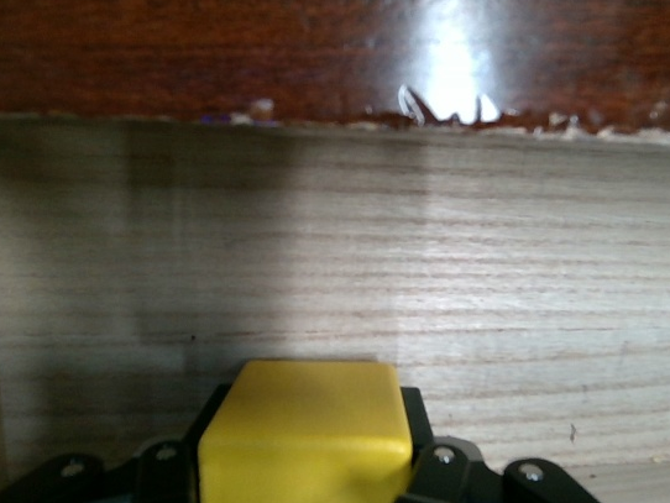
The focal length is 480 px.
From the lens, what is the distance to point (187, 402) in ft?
0.537

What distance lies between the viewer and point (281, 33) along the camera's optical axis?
0.067m

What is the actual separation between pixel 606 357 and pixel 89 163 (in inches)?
7.44

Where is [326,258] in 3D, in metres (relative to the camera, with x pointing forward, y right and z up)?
(0.159, -0.003, -0.002)

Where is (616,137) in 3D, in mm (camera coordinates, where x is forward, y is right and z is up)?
(73, 45, 18)

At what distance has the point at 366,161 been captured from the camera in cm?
15.4

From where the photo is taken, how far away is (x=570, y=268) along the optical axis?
166 mm

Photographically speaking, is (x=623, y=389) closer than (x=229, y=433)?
No

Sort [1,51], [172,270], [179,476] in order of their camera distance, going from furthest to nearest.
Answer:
[172,270], [179,476], [1,51]

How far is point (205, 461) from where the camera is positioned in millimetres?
115

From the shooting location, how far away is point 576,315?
0.169 metres

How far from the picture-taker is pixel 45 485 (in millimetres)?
106

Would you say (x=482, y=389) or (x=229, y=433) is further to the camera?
(x=482, y=389)

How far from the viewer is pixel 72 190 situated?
15.0 cm

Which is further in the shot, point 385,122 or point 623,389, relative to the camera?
point 623,389

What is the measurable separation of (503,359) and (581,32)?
125 mm

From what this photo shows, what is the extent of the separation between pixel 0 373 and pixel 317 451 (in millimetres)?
112

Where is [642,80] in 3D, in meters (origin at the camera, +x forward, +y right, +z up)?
(0.071, 0.048, 0.027)

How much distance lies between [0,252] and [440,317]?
0.469 feet

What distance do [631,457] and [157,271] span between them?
0.187m

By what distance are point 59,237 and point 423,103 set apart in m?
0.130

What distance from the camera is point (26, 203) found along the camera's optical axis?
0.149m

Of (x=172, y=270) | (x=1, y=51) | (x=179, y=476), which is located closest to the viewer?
(x=1, y=51)
